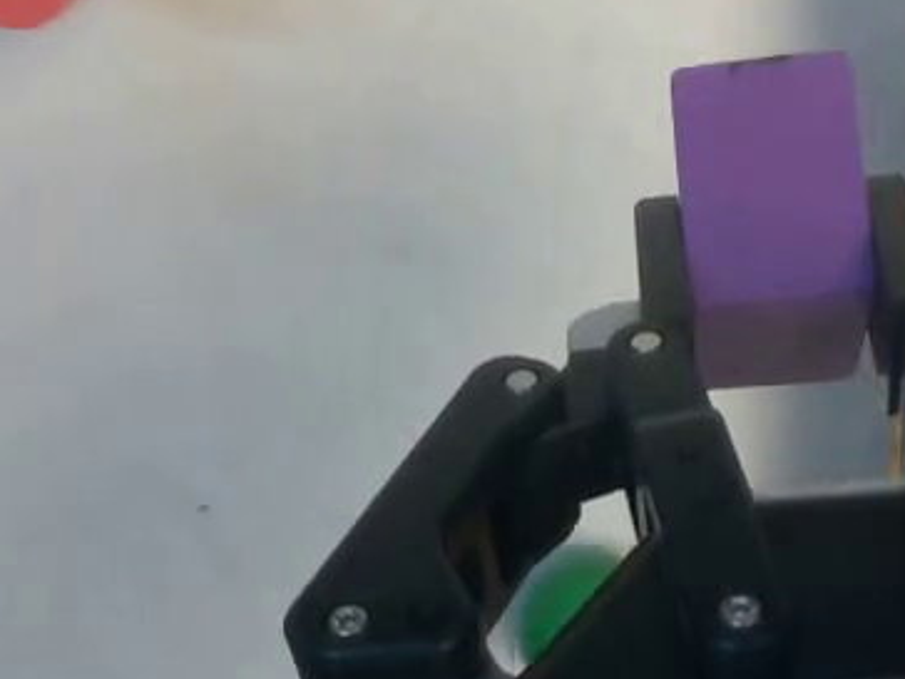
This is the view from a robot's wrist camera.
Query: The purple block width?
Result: ~2.4 cm
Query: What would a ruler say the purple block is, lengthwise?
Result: ~4.5 cm
